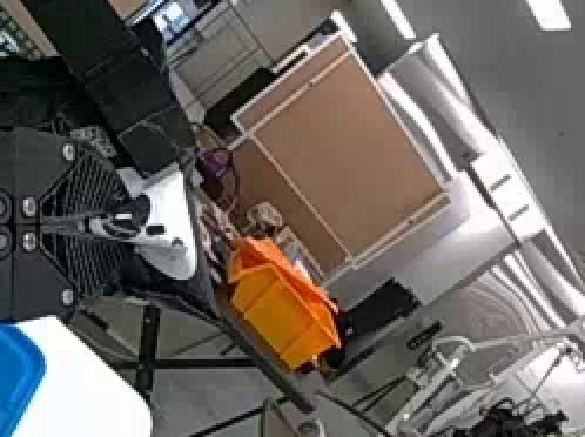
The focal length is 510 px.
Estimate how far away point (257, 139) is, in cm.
346.1
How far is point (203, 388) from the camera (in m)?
2.664
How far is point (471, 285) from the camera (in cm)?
508.0
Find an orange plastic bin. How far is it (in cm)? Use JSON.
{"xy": [280, 301], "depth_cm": 135.7}
